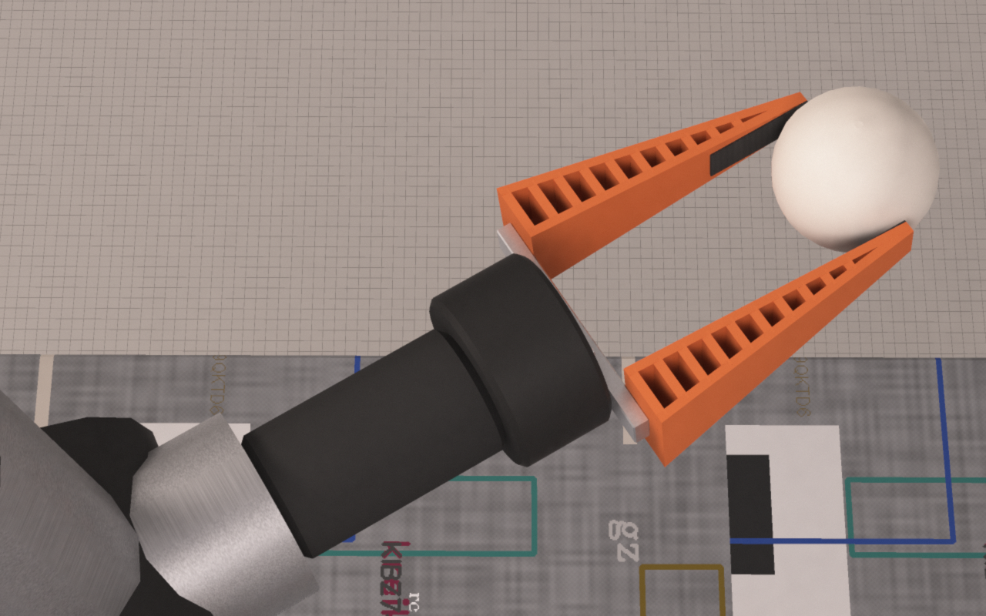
Along the viewing direction, how far away is the ball at [854, 167]? -> It's roughly 71.4 centimeters from the lens.
The ball at [854, 167] is how far from the surface at [147, 503]? -> Best guess: 25.3 centimeters.
What is the distance between the camera and the surface at [147, 503]? -> The surface at [147, 503] sits about 67.2 centimeters away.
